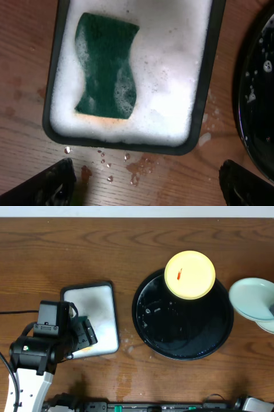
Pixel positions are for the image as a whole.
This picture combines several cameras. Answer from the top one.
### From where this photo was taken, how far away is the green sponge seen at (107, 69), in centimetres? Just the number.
22.8

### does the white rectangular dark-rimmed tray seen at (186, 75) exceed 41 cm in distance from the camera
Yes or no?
No

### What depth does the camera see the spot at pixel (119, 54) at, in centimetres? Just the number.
22.9

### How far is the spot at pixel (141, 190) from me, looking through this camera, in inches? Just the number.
11.0

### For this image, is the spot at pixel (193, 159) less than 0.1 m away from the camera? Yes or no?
No

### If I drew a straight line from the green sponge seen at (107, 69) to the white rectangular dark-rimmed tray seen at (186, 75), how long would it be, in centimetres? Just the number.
10.5

